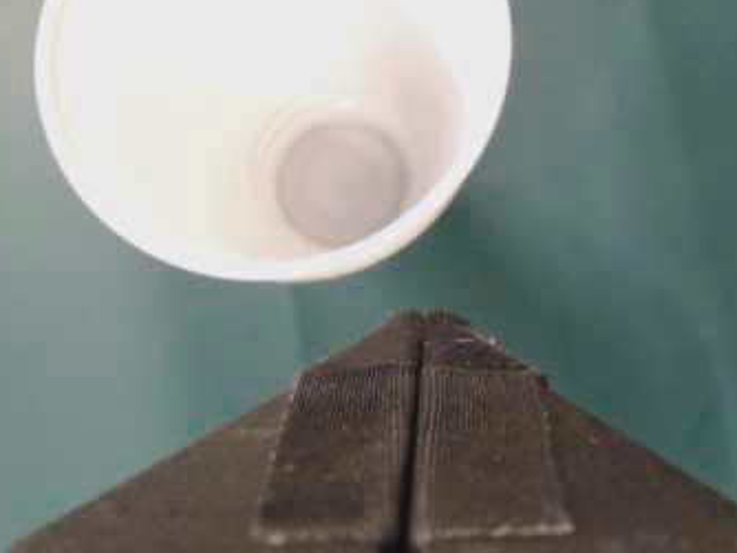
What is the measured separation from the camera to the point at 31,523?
0.298 metres

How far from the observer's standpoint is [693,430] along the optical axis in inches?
11.15

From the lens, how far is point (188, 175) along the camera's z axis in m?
0.272

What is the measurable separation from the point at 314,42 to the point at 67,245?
0.233ft

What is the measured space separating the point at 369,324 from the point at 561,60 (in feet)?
0.230

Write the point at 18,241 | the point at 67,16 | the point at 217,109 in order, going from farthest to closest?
the point at 18,241
the point at 217,109
the point at 67,16

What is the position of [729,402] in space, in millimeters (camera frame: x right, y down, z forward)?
(72, 25, 283)

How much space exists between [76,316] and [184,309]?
0.023 metres

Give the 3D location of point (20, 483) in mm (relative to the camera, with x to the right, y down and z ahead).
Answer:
(-72, 43, 301)

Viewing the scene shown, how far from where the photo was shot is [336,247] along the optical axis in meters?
0.302

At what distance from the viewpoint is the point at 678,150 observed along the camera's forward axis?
29.8 centimetres

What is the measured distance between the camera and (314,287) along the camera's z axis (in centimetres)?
30.2

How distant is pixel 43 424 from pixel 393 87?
101mm

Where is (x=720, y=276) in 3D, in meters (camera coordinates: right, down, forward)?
(0.072, 0.000, 0.290)

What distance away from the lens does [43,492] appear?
11.79 inches

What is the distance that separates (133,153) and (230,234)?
2.7 centimetres

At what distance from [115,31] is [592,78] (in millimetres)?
105

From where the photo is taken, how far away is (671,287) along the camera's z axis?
0.954ft

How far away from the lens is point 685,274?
0.291 metres

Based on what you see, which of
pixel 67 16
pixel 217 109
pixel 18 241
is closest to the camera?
pixel 67 16

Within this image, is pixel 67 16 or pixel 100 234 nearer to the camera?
pixel 67 16

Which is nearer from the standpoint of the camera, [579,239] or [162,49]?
[162,49]

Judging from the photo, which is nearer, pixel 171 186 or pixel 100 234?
pixel 171 186
